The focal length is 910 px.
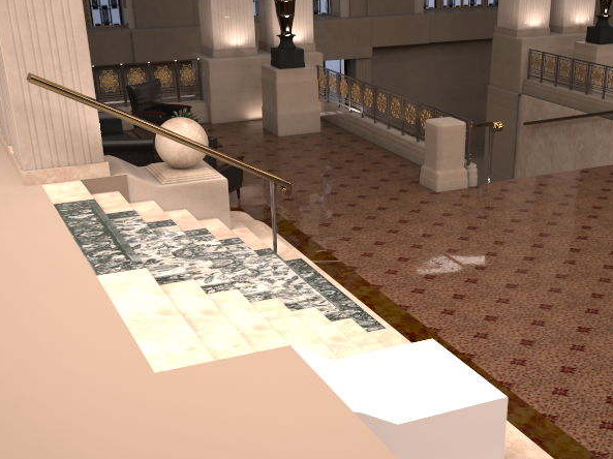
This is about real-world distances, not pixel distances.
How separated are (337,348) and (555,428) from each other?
1577 millimetres

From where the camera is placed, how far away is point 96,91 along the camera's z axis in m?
14.9

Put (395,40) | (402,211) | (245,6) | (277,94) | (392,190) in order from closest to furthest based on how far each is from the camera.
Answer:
1. (402,211)
2. (392,190)
3. (277,94)
4. (245,6)
5. (395,40)

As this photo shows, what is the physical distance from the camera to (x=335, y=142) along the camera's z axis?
13935mm

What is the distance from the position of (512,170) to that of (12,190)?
38.1 ft

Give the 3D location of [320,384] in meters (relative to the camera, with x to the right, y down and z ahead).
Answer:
(0.07, 0.79, 4.62)

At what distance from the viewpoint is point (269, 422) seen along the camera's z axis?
427 cm

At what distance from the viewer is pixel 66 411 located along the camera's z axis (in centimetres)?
444

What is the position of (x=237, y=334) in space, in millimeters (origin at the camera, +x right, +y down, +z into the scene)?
(-422, 638, 5561)

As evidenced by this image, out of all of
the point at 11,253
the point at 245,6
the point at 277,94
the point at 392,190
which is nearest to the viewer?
the point at 11,253

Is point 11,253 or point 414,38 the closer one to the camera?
point 11,253

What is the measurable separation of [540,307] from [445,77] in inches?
704

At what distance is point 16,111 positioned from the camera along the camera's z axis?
815 cm

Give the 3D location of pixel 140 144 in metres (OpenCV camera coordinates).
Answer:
(-1.97, -0.99, 11.35)

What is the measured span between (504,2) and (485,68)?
26.1 feet

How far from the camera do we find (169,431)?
4.22m

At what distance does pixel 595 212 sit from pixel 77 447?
7741 millimetres

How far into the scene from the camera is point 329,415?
4311mm

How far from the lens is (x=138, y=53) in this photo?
21245 mm

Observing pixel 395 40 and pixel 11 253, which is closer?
pixel 11 253

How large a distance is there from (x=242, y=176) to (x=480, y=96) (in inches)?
620

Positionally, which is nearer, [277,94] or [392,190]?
[392,190]

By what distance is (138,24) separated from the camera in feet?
70.2
